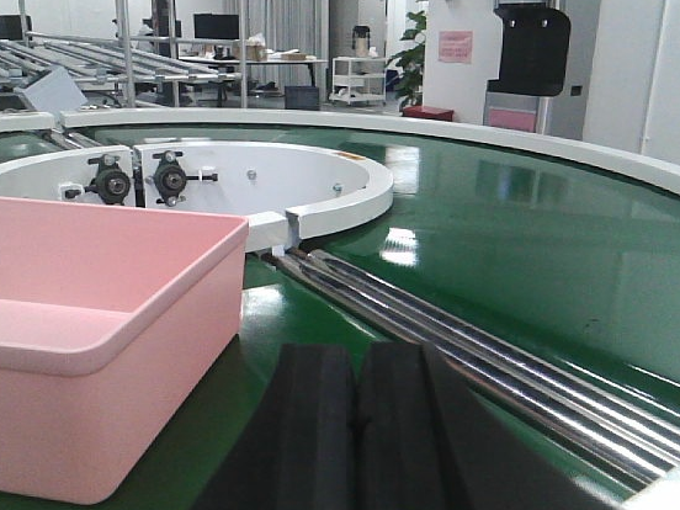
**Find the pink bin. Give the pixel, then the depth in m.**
(85, 331), 0.534 m

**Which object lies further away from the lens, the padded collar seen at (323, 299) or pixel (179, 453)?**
not in the image

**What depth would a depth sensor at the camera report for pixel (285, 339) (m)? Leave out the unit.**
0.530

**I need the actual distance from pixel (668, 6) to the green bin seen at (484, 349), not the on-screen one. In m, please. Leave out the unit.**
not in frame

